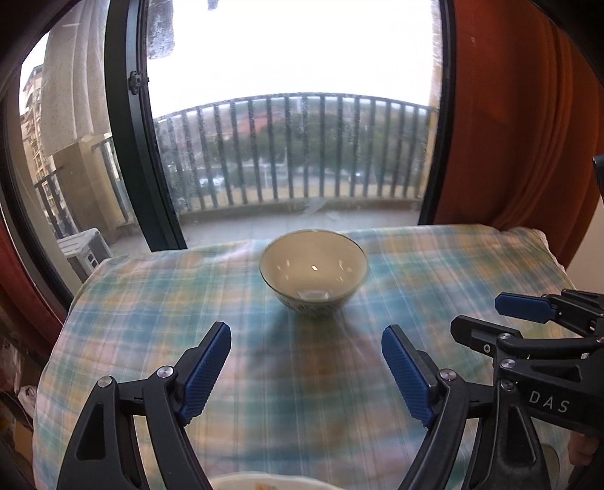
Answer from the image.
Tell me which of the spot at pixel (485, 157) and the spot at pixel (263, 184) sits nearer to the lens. the spot at pixel (485, 157)
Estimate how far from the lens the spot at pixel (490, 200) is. 386mm
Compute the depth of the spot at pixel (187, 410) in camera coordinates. 62mm
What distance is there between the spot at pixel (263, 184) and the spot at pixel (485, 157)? 512mm
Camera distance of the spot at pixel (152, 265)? 362mm
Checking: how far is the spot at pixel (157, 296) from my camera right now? 311mm
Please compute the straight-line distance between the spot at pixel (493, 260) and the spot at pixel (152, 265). 665mm
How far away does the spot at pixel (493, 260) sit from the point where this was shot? 358mm
